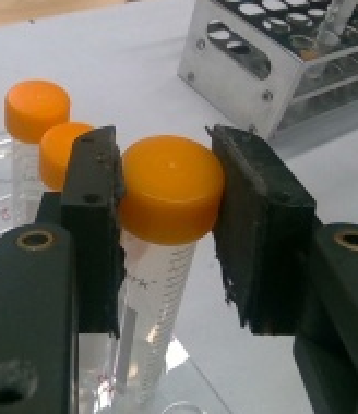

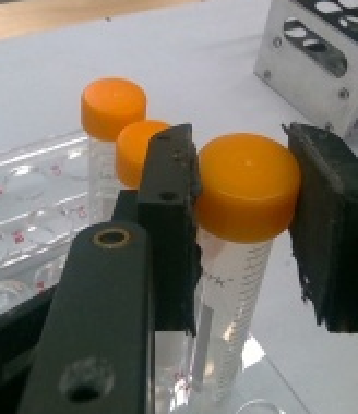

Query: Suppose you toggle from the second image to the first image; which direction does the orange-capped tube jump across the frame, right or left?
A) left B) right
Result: A
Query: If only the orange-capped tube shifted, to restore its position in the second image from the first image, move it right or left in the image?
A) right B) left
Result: A
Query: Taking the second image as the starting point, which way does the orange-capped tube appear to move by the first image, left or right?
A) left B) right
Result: A
